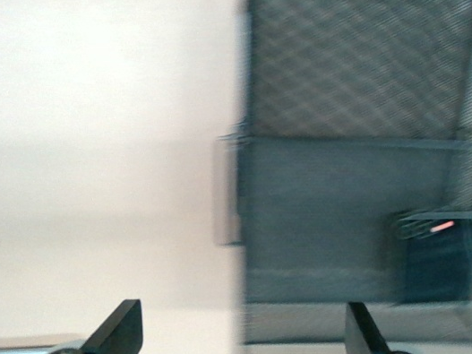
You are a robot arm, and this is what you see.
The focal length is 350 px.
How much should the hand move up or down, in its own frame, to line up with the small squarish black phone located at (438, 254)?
For the arm to point straight at the small squarish black phone located at (438, 254), its up/down shift in the end effector's frame is 0.057 meters down.

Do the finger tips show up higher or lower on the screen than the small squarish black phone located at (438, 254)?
The finger tips are lower in the picture.

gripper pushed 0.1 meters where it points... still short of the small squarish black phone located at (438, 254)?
yes

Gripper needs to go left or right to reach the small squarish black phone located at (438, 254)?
Right for the small squarish black phone located at (438, 254).

